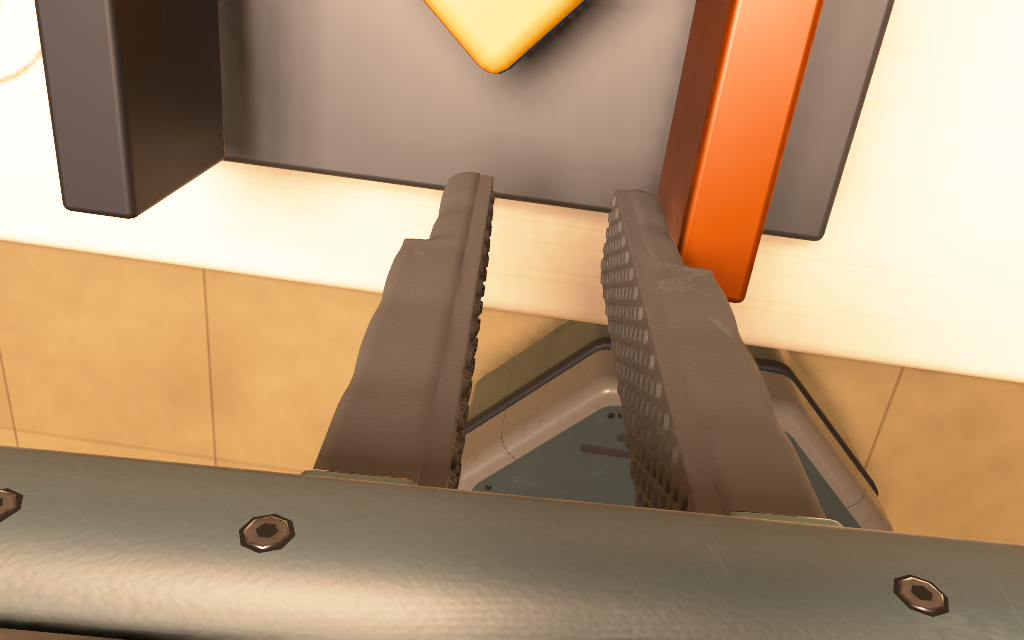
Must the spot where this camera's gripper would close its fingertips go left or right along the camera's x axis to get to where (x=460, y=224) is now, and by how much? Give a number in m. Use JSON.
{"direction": "left", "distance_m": 0.020}

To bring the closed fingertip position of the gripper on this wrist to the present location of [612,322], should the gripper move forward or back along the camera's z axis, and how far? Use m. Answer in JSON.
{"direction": "back", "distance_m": 0.030}

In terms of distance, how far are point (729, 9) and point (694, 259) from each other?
53 mm

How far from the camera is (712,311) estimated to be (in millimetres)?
144

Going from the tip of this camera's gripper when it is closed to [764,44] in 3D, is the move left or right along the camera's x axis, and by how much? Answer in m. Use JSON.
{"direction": "right", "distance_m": 0.041}

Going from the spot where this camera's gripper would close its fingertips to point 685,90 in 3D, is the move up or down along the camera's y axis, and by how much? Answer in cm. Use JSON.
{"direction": "up", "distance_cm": 3.4}

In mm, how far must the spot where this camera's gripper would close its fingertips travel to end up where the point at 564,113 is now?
63

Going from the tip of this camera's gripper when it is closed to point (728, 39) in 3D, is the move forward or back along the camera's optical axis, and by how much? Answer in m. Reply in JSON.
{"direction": "back", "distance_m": 0.043}

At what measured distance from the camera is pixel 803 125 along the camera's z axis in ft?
0.82

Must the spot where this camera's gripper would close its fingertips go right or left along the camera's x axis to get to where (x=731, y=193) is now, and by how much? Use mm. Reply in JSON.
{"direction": "right", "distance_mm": 38}

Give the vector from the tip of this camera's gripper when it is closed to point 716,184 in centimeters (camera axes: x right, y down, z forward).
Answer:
(3.5, -0.6, -3.0)

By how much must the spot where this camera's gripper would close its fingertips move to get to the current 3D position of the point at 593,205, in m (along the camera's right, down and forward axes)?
(0.017, -0.014, 0.060)

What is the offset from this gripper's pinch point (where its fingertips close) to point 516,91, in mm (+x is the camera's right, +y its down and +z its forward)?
(-8, -47, 46)

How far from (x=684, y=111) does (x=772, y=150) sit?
3.6 cm

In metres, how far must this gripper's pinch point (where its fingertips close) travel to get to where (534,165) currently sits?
0.06

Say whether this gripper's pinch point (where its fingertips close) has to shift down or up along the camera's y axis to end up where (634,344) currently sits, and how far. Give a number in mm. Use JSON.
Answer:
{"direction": "down", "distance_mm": 28}

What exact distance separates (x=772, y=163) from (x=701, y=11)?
0.161ft

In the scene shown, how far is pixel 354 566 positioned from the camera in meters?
0.07

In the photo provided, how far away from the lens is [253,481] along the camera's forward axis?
0.256ft

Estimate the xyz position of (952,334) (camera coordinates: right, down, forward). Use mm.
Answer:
(163, 5, 303)
